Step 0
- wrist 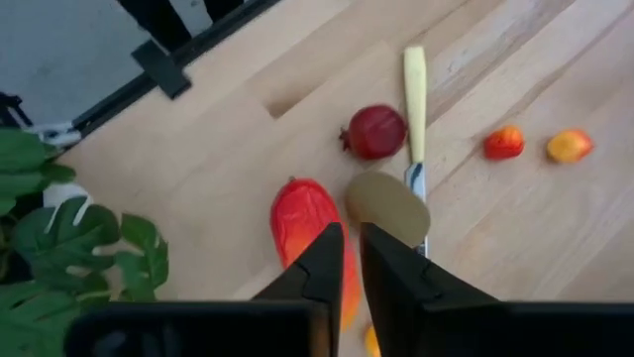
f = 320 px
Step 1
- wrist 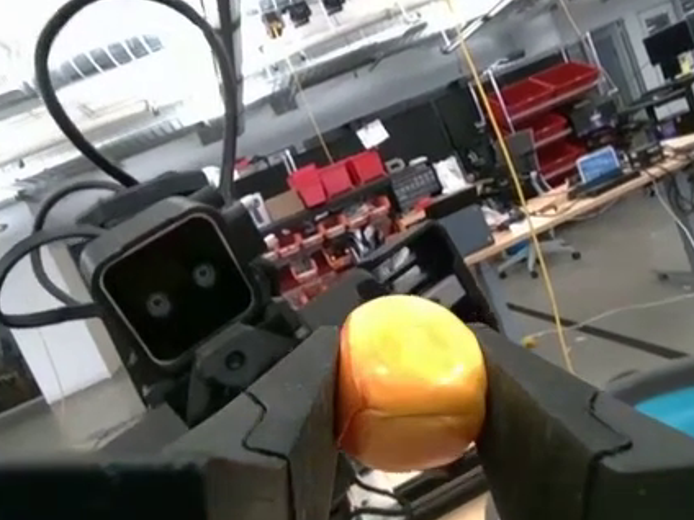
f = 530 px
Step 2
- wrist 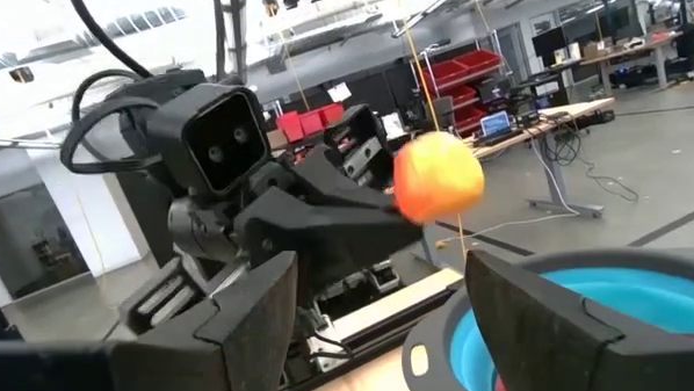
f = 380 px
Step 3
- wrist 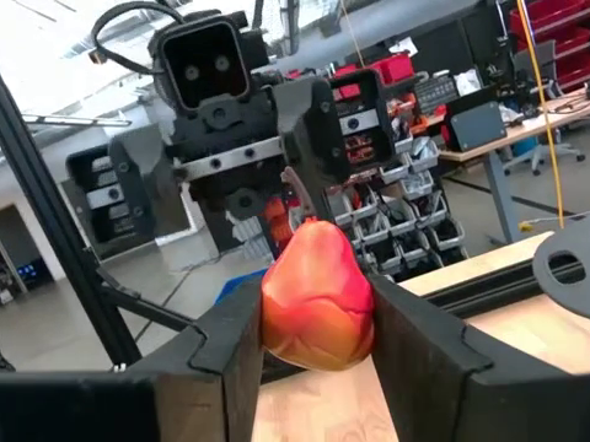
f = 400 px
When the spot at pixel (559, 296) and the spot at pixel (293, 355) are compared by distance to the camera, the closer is the spot at pixel (293, 355).
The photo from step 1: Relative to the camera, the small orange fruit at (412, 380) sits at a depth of 8.3 cm.
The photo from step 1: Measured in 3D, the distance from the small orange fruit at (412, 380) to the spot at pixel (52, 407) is 592.2 cm.
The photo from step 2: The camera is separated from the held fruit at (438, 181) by 12.2 cm.
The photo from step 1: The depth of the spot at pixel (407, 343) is 8.7 cm.
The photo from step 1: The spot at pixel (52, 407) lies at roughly 508.3 cm from the camera.
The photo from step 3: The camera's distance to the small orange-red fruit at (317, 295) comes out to 8.9 cm.
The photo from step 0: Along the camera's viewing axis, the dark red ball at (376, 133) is 24.5 cm out.
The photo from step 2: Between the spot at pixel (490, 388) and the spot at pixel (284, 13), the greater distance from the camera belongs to the spot at pixel (284, 13).
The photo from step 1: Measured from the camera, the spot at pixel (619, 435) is 6.1 cm away.
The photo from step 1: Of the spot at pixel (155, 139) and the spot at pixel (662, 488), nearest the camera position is the spot at pixel (662, 488).
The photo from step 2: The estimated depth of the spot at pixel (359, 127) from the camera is 25.6 cm.
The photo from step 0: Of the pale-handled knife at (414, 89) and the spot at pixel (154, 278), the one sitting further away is the pale-handled knife at (414, 89).
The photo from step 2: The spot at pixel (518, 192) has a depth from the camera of 366.6 cm.
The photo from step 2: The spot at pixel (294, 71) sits 502.5 cm from the camera.
